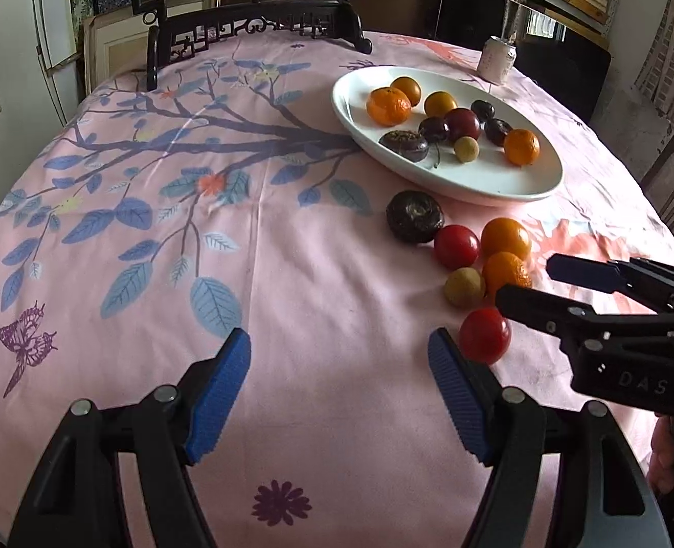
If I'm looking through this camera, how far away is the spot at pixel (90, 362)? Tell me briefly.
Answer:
Approximately 13.7 cm.
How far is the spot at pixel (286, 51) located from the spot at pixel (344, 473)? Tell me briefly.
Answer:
Approximately 55.6 cm.
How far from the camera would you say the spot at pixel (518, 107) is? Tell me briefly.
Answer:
That's 38.2 cm.
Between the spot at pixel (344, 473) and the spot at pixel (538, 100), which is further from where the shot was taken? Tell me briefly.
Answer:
It's the spot at pixel (538, 100).
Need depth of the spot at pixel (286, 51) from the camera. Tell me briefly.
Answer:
42.3 cm or so.
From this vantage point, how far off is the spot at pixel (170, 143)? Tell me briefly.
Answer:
Somewhere near 25.8 cm.
